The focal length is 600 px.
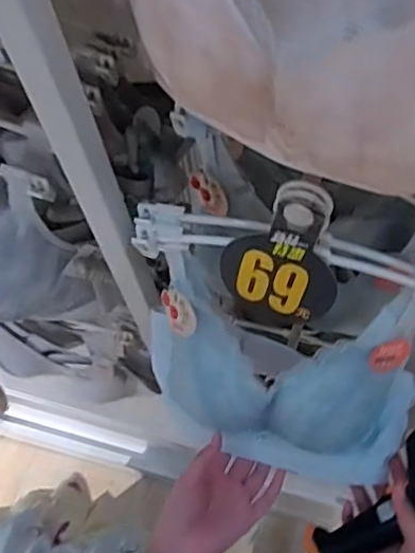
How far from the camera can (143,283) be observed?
1.992 ft

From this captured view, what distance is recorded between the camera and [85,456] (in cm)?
153.4

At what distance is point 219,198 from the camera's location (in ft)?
1.916

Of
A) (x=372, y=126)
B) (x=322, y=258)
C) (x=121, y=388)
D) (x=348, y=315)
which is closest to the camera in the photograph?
(x=372, y=126)

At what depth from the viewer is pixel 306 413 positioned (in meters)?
0.520

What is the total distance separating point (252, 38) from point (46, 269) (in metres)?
0.402

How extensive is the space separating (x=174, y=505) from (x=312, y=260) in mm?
266

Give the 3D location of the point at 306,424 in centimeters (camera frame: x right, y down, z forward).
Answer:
(8.8, 13.3, 52.2)

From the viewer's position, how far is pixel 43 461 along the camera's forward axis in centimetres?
157.4

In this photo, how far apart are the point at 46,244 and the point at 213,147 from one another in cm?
20.0

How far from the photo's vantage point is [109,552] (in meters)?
0.895

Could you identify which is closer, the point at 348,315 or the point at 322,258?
the point at 322,258

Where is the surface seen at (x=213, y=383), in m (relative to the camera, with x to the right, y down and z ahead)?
(0.005, 0.095, 0.531)

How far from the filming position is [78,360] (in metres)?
0.975

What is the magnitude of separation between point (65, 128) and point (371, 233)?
11.70 inches

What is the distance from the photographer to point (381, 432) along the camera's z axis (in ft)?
1.835

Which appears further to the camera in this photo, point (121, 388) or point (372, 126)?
point (121, 388)

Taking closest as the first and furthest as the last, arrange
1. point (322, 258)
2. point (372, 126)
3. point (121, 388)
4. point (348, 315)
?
point (372, 126) < point (322, 258) < point (348, 315) < point (121, 388)

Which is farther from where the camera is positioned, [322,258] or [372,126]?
[322,258]

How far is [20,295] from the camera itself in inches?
25.33

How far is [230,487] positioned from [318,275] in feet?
0.791

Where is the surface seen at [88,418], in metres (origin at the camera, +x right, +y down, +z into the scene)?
(-0.291, 0.352, 1.497)

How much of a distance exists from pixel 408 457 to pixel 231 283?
23.4 centimetres
